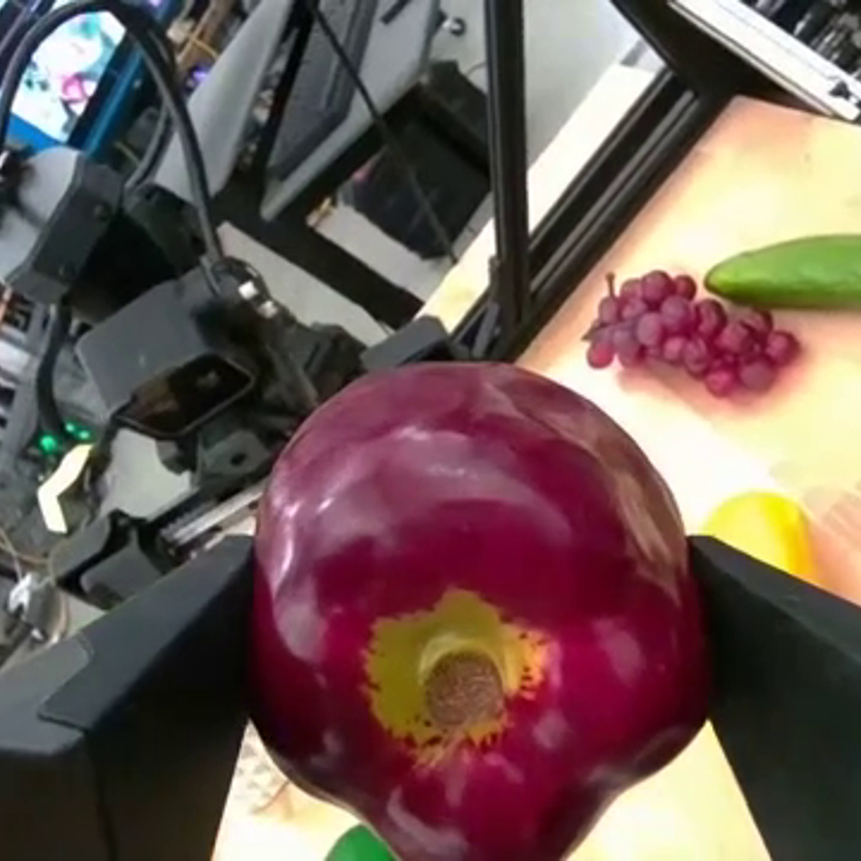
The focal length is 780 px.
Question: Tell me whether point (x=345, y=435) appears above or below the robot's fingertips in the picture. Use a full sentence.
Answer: Point (x=345, y=435) appears above the robot's fingertips in the picture.

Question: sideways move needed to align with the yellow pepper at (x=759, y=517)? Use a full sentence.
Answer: Measured sideways from the fingers, the position of the yellow pepper at (x=759, y=517) is 14.4 centimeters right.

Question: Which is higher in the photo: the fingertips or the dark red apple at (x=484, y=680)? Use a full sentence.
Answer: The fingertips are higher in the photo.

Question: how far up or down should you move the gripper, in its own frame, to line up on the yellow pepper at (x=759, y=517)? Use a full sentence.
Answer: The up/down offset of the yellow pepper at (x=759, y=517) from the tool axis, in the gripper's frame, is 9.5 centimeters down.

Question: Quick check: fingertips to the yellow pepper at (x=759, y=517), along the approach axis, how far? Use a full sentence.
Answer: To be level with the yellow pepper at (x=759, y=517), the gripper must still advance 21.6 centimeters.

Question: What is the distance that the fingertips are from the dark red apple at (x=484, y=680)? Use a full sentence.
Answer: The separation between the fingertips and the dark red apple at (x=484, y=680) measures 3.1 centimeters.

